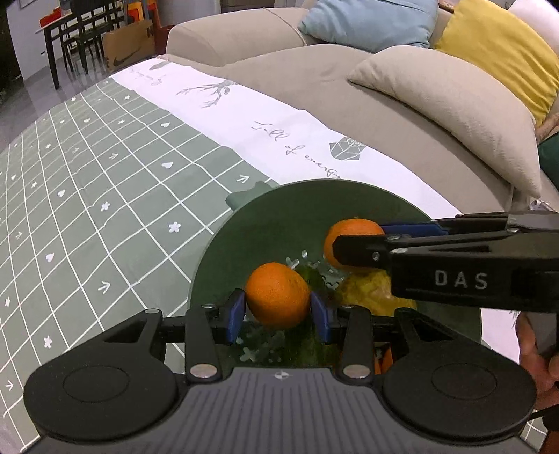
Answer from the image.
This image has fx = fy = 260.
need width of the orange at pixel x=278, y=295 1.6 inches
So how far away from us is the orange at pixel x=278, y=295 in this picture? 5.5 inches
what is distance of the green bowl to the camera 7.8 inches
